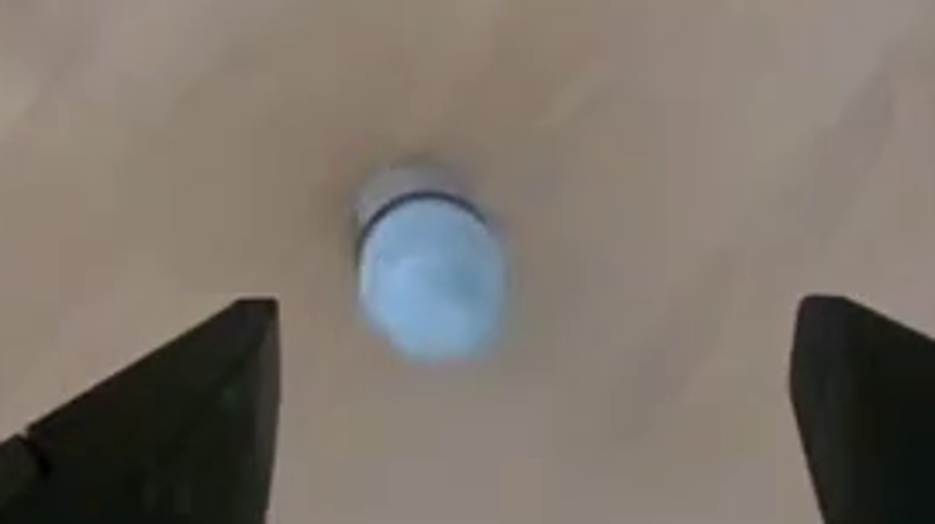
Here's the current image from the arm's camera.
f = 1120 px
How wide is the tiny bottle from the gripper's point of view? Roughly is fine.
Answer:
Somewhere near 2 centimetres.
